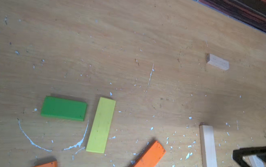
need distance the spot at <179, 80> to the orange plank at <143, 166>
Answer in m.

About 0.207 metres, straight-line.

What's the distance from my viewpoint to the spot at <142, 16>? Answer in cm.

Roughly 38.2 centimetres.

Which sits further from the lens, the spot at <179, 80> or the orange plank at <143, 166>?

The spot at <179, 80> is deeper.

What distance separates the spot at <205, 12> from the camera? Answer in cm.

46.6 centimetres or so.

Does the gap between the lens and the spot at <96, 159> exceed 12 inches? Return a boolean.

false

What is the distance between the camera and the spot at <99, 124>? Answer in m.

I'd estimate 0.246 metres.

